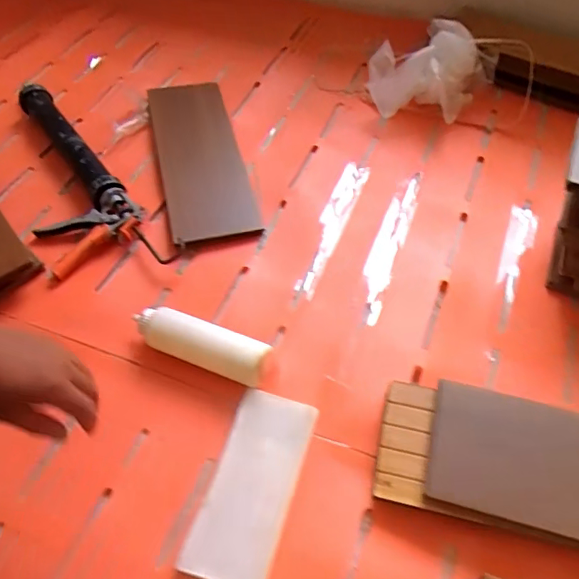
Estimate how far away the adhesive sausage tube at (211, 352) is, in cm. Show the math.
Edges: (133, 317), (267, 367)
Actual size ≈ 20.7 cm
Size in the image = √((267 - 133)² + (367 - 317)²) = 143 px
Focal length ≈ 510 px
Depth = focal length × actual size / size in the image = 510 × 20.7 / 143 = 73.8 cm
